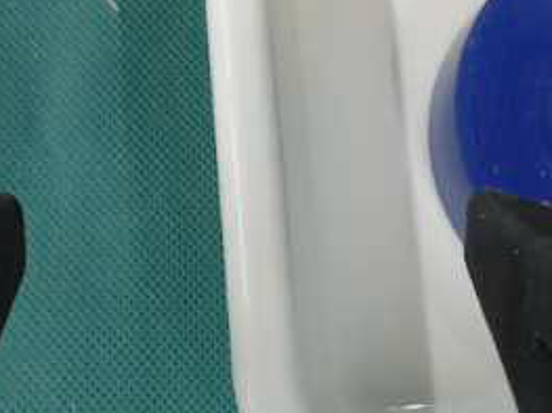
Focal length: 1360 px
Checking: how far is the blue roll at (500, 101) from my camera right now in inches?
9.6 in
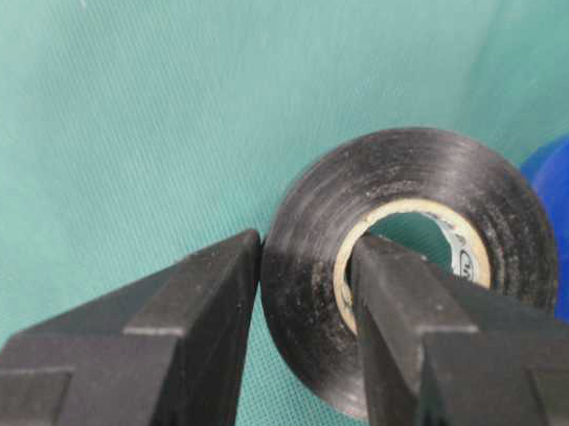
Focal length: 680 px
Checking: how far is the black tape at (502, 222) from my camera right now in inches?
5.5 in
